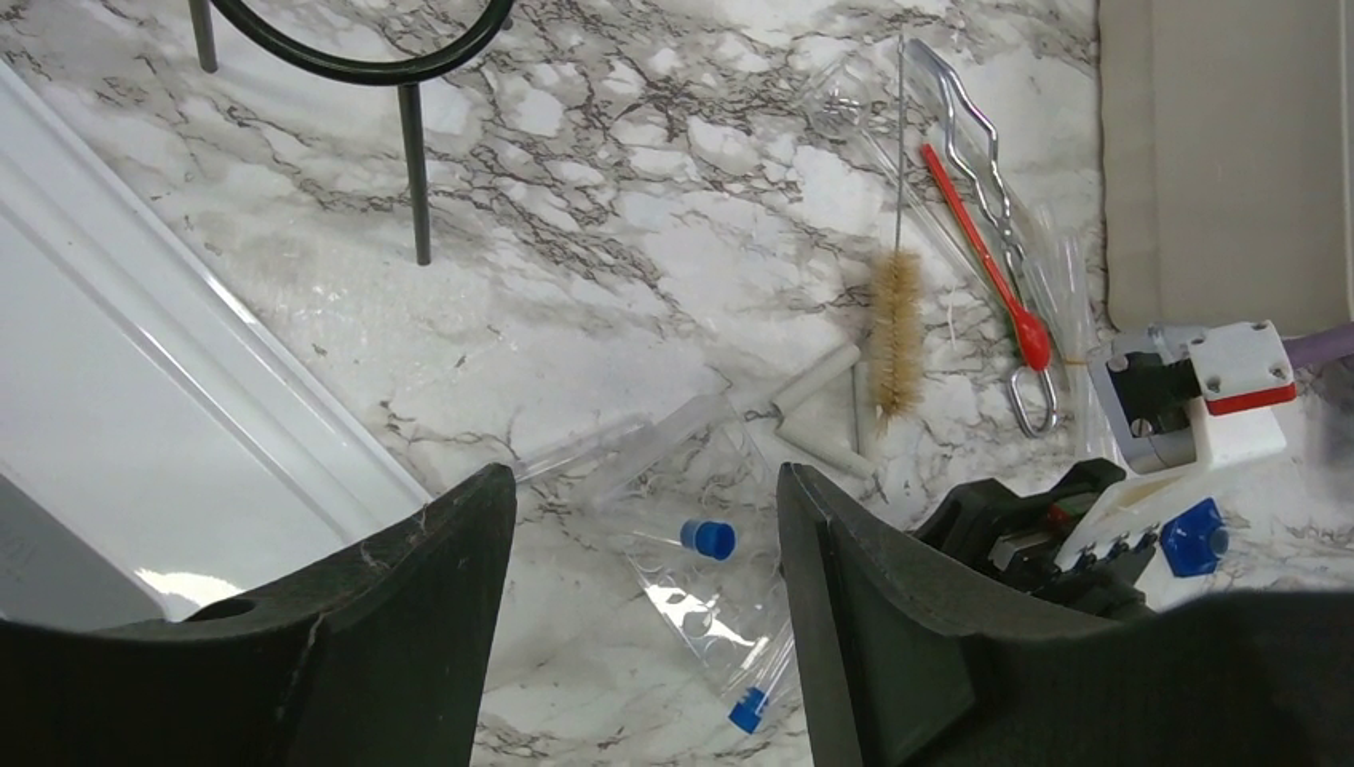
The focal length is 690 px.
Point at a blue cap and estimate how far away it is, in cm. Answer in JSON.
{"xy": [708, 536], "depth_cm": 24.4}
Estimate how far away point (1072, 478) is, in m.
0.249
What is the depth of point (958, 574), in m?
0.088
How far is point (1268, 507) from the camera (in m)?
0.483
